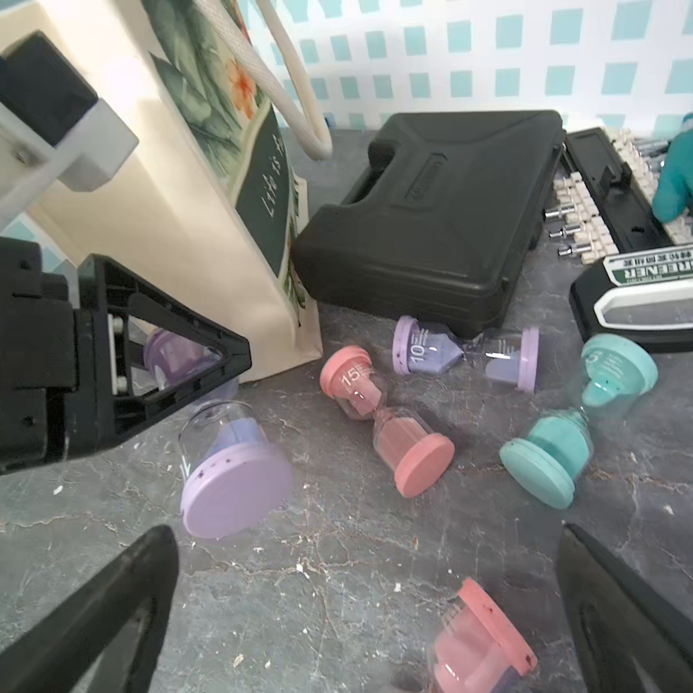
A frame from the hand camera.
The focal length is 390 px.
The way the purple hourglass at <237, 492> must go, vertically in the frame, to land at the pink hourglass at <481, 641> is down.
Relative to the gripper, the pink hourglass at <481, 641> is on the right.
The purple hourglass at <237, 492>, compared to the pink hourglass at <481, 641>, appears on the left side in the image.
